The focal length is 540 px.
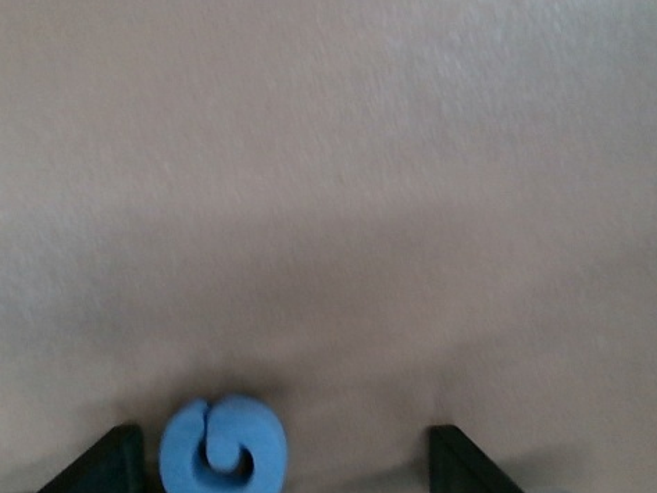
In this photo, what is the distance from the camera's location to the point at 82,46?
0.128 m

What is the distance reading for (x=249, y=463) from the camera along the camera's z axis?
5.38 inches

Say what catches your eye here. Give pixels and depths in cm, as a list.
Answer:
- blue round letter (222, 461): 13.3 cm

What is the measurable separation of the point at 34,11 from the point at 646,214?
15.7 centimetres

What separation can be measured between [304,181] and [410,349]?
4.9cm

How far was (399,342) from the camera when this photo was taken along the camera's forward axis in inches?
5.33

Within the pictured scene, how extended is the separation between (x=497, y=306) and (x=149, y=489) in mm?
103

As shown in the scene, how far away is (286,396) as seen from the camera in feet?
0.454

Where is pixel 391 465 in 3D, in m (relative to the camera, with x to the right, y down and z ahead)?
(0.016, 0.057, 0.140)

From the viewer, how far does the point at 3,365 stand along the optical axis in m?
0.139

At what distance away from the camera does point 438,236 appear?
13.2 cm

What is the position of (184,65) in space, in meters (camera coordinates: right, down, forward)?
(-0.035, -0.044, 0.128)

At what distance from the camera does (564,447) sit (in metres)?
0.138

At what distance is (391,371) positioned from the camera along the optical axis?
137 millimetres
